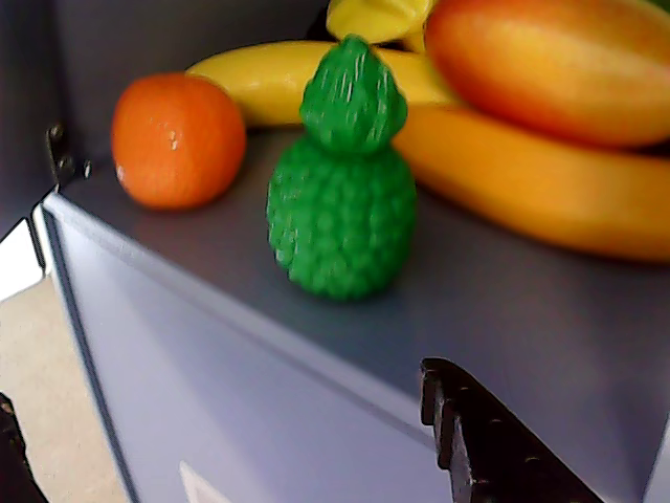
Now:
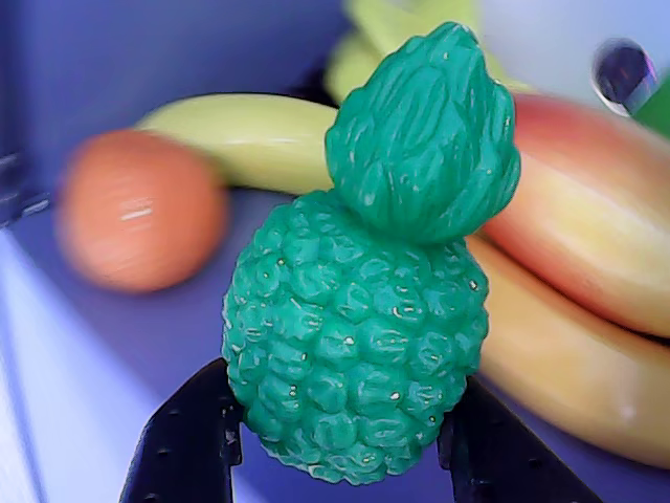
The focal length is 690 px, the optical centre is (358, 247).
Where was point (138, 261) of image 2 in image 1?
[180, 178]
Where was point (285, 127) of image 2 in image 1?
[292, 62]
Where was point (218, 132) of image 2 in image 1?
[234, 78]
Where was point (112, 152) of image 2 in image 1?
[144, 95]
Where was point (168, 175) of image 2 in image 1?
[194, 102]
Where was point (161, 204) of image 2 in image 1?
[192, 127]
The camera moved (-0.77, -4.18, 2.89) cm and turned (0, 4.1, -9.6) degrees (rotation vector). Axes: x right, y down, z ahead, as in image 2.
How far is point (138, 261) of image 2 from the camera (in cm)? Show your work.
In image 1: (180, 178)
Lens distortion: small
Without the rotation = (180, 178) rotated by (0, -4.1, 9.6) degrees = (141, 143)
Parallax in y = 143 - 261 = -118 px
Pixels from centre = 143 - 247 = -104 px
Depth = (focal length * move down - pixels from centre * move ahead) / parallax = (690 * (-4.18) - (-104) * 2.89) / (-118) = (-2884.2 - (-300.56)) / (-118) = -2583.64 / (-118) = 21.9 cm
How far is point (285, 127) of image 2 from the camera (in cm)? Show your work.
In image 1: (292, 62)
Lens distortion: small
Without the rotation = (292, 62) rotated by (0, -4.1, 9.6) degrees = (274, 48)
Parallax in y = 48 - 127 = -79 px
Pixels from centre = 48 - 247 = -199 px
Depth = (focal length * move down - pixels from centre * move ahead) / parallax = (690 * (-4.18) - (-199) * 2.89) / (-79) = (-2884.2 - (-575.11)) / (-79) = -2309.09 / (-79) = 29.2 cm
